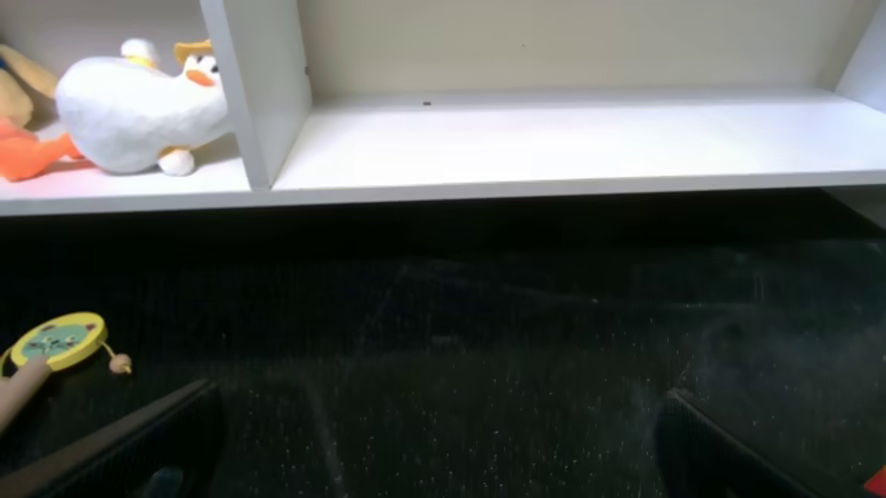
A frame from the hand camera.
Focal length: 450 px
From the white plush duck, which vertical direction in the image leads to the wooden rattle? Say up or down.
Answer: down
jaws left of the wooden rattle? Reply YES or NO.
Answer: NO
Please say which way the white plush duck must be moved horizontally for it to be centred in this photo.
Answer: right
